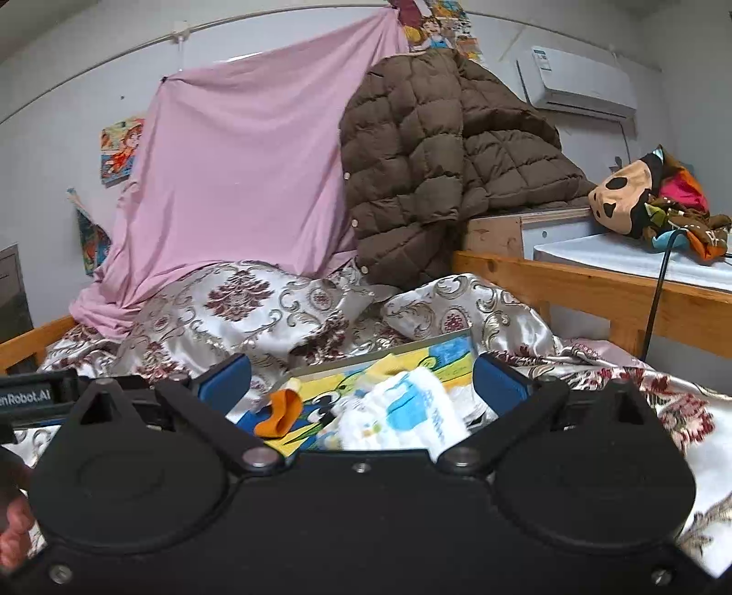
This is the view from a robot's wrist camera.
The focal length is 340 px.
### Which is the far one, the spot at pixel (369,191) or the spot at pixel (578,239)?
the spot at pixel (369,191)

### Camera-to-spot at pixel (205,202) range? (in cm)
approximately 107.4cm

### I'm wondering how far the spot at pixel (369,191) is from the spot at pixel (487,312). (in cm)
approximately 49.1cm

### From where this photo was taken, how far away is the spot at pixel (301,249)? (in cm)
approximately 114.2cm

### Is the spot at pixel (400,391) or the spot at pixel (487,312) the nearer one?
the spot at pixel (400,391)

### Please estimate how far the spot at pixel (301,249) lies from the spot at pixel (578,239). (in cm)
approximately 86.0cm

